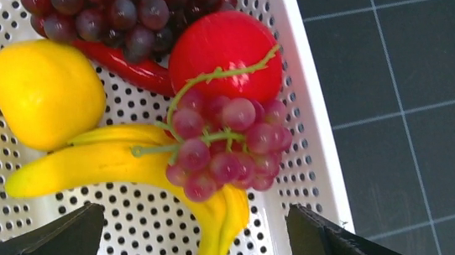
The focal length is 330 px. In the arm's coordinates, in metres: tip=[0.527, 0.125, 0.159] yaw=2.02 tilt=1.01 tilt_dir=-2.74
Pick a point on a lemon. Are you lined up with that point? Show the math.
Lemon: pixel (45, 87)
Where the gripper would land if it went straight down: (184, 216)
Offset right in the image ≈ -0.093 m
Offset up in the image ≈ 0.081 m
Image right, in the arm's axes = (cos(yaw), sin(yaw)) = (cos(2.02), sin(2.02)) = (-0.434, 0.901)
Image up, in the arm's axes = (-sin(yaw), cos(yaw)) = (-0.901, -0.434)
Move = offset right × image right + offset up × image up = -0.093 × (-0.434, 0.901) + 0.081 × (-0.901, -0.434) = (-0.033, -0.119) m
Goal = tip + move = (0.527, 0.125) + (-0.033, -0.119) = (0.494, 0.006) m
Length of the move = √((-0.033)² + (-0.119)²) = 0.123 m
Lined up (within 0.02 m)? 0.123 ≥ 0.02, so no
